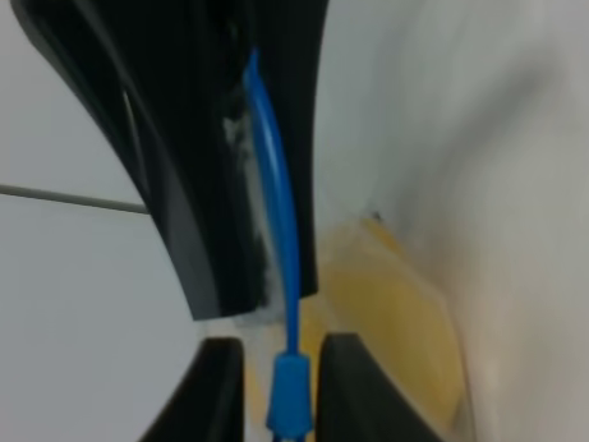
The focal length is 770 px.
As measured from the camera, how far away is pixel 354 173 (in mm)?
414

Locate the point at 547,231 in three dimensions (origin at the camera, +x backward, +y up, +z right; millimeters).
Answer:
(-255, -3, 81)

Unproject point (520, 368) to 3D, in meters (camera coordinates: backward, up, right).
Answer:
(-0.255, -0.047, 0.072)

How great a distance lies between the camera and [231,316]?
130 millimetres

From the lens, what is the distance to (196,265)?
0.13 m

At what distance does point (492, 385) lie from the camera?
0.27m

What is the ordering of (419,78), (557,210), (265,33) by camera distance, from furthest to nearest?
(419,78), (557,210), (265,33)

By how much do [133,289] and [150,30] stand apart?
381 mm

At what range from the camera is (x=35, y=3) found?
0.441ft

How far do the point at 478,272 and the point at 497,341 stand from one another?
0.03 metres

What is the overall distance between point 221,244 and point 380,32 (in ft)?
1.03

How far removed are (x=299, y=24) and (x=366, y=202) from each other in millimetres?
271

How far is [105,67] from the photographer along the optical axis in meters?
0.14

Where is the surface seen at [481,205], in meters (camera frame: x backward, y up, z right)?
(-0.294, 0.006, 0.070)

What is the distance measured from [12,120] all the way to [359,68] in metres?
0.22

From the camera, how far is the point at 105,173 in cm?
48.8

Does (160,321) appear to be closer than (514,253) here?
No

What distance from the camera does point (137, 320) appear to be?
0.48 metres

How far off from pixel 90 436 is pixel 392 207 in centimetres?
23.4

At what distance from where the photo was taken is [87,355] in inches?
18.34

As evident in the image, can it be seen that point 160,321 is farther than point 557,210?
Yes

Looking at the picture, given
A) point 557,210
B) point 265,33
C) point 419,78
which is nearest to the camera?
point 265,33
